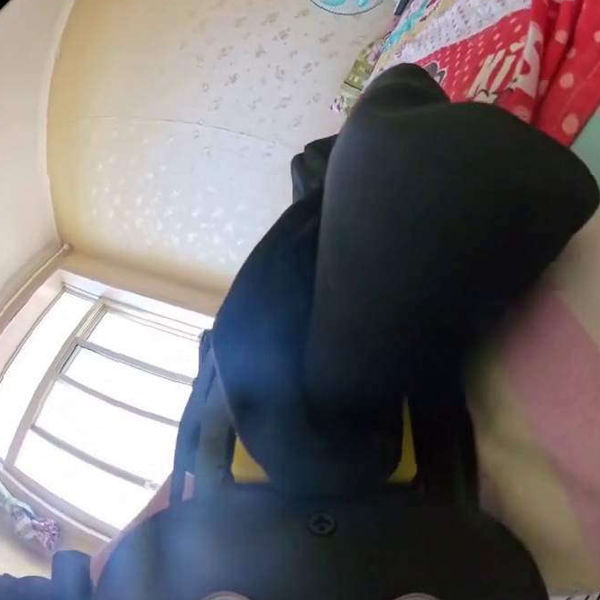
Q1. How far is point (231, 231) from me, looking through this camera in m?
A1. 1.87 m

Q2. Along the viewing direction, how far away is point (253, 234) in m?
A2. 1.85 m

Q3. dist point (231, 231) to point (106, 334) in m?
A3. 1.47 m

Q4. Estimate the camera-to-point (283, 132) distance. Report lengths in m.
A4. 1.35 m

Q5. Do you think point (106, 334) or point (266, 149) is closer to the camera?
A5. point (266, 149)

